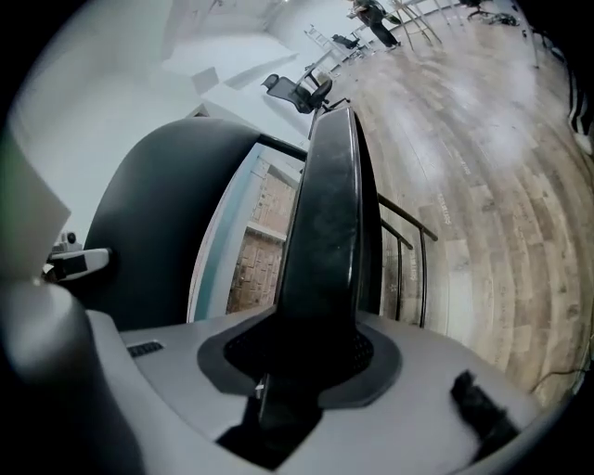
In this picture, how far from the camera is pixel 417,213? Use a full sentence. The camera is separated from pixel 417,213 by 60.7 centimeters.
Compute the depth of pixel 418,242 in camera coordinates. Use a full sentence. In camera coordinates, pixel 418,242 has a depth of 56.9 centimeters.
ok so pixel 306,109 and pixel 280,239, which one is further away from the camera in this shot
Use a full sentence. Of pixel 306,109 and pixel 280,239, the one with the larger depth is pixel 306,109.
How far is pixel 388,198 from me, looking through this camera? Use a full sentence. From the lens, pixel 388,198 is about 76.8 centimeters away.
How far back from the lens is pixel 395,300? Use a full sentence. Pixel 395,300 is at a depth of 56.6 centimeters.
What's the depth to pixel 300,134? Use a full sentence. Pixel 300,134 is at a depth of 157.2 centimeters.
